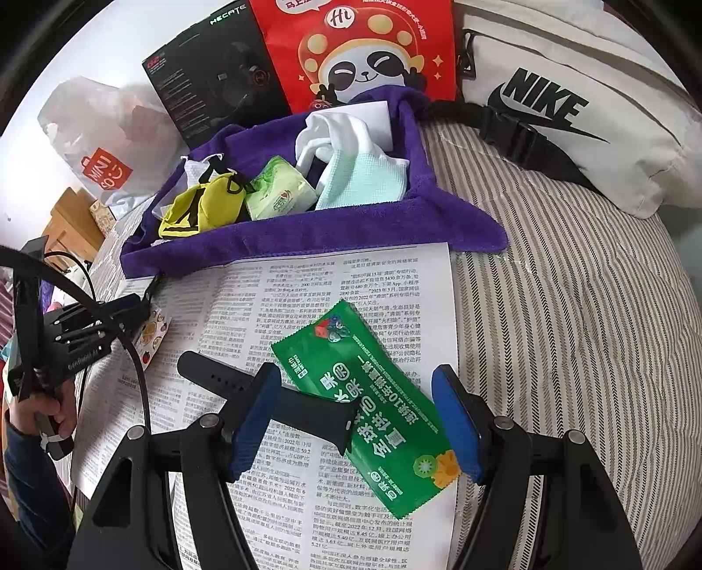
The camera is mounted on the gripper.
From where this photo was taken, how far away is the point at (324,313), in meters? Approx. 0.169 m.
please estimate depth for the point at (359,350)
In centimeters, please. Approx. 15.1 cm.
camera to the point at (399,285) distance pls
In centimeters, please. Approx. 16.6 cm.
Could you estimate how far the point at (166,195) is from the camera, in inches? Approx. 11.0 in.
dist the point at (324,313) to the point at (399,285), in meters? Approx. 0.051 m.
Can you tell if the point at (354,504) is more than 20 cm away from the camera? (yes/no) No.
